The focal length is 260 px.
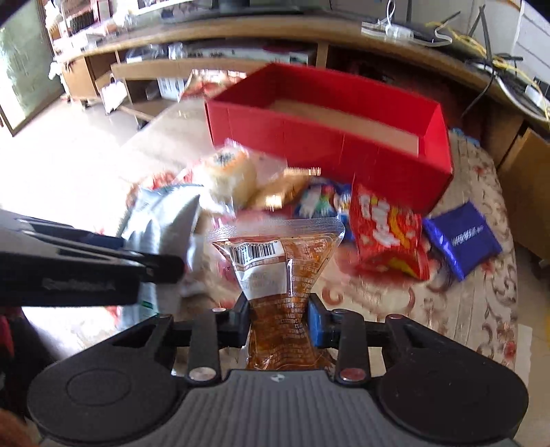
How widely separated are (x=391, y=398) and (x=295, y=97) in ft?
1.42

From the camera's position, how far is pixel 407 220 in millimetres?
226

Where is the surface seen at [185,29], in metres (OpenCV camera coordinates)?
(-0.204, -0.465, 0.397)

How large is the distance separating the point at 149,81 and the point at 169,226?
866 mm

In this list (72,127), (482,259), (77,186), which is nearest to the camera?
(482,259)

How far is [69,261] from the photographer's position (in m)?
0.07

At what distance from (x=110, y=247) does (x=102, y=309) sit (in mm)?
82

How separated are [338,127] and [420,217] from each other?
18.4cm

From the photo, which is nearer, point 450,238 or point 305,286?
point 305,286

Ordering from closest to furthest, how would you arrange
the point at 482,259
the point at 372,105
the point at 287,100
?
the point at 482,259, the point at 372,105, the point at 287,100

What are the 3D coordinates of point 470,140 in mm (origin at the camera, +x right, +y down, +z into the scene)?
(358, -183, 349)

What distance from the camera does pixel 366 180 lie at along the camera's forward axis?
9.91 inches

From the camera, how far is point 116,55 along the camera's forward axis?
55.0 cm

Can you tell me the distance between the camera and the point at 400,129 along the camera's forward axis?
1.121 ft

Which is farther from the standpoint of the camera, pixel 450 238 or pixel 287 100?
pixel 287 100

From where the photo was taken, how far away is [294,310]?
0.400 ft

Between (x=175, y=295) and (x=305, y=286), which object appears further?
(x=175, y=295)

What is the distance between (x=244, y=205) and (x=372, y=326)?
0.17m

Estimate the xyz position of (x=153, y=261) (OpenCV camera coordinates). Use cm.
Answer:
(-6.7, 1.2, 12.7)

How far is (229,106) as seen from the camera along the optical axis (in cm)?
25.3

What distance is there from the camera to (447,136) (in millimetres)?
224

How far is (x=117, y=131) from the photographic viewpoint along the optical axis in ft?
2.79

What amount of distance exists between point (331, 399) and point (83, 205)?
345 millimetres
